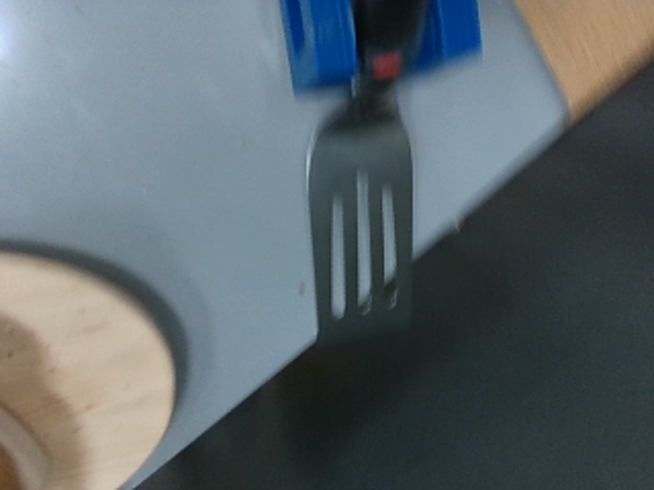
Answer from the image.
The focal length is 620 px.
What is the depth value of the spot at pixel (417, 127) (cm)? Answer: 23.9 centimeters
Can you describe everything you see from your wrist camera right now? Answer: A dark slotted spatula is held between blue gripper fingers, with its blade pointing down the image over the edge of a grey surface. At the lower left is part of a round, pale wooden board with a rimmed object just showing in the corner. Beyond the grey surface is a dark area, and a bit of light brown wood shows at the top right.
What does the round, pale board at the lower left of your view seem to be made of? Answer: It seems to be made of wood.
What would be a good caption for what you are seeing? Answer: A slotted spatula held in a blue gripper above the edge of a grey surface.
